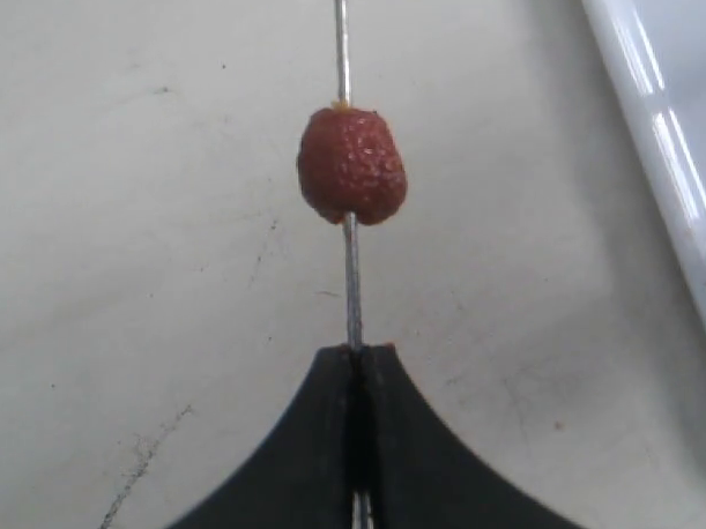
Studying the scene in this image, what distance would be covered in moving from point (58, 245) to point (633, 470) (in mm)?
213

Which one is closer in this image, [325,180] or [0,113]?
[325,180]

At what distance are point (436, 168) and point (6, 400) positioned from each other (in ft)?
0.558

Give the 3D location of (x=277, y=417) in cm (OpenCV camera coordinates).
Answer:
(-2.6, 5.3, 20.1)

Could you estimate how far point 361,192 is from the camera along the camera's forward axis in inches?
4.29

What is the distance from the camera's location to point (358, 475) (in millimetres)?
113

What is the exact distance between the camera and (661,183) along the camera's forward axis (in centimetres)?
19.2

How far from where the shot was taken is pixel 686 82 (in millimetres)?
195

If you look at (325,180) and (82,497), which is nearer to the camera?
(325,180)

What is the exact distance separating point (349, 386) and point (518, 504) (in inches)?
1.57

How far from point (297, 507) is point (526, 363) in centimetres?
15.0

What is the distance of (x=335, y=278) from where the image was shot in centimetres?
19.9

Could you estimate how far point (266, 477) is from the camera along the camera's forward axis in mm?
73

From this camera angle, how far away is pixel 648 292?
19.9 centimetres

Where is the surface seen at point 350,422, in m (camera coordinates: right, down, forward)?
(0.000, 0.027, 0.100)

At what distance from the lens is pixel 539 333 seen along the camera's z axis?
7.86 inches

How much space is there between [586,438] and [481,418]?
3.6 centimetres

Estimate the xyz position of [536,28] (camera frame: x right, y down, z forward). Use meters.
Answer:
(0.064, -0.082, 0.196)

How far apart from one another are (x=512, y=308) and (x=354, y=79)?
97mm

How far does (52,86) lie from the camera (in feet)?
0.646
